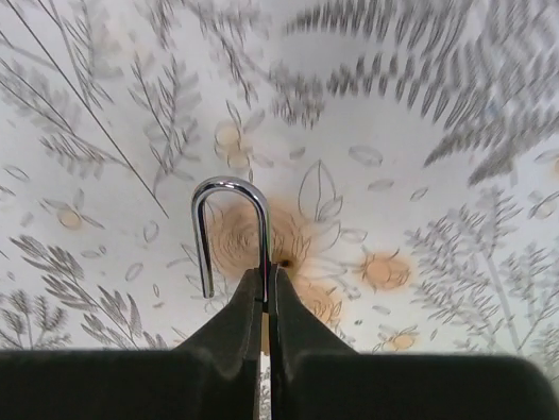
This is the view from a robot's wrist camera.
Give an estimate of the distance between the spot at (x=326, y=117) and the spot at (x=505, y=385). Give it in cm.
12.0 centimetres
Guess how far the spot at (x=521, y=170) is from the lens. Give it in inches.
5.9 inches
